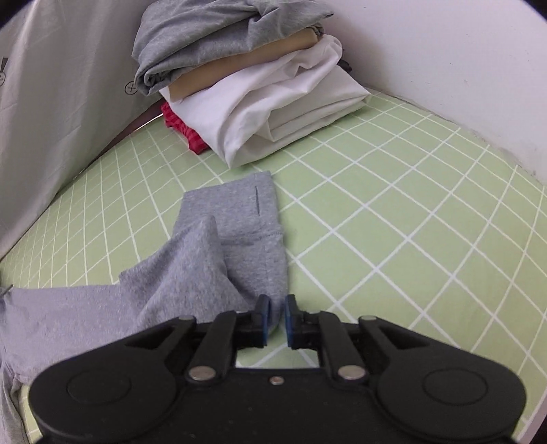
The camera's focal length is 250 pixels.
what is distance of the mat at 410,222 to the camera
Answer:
Estimated at 18.9 centimetres.
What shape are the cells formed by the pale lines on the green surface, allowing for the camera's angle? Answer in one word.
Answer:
Square
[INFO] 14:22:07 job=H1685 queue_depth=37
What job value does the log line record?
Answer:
The log line records the job as H1685.
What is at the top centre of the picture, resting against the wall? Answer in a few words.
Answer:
A stack of folded fabric
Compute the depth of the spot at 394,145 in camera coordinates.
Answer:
Roughly 24.9 centimetres from the viewpoint.
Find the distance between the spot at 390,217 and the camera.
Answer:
It's roughly 19.5 centimetres from the lens.
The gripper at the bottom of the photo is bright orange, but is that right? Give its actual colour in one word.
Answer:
Black
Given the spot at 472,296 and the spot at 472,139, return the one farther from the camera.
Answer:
The spot at 472,139 is further.
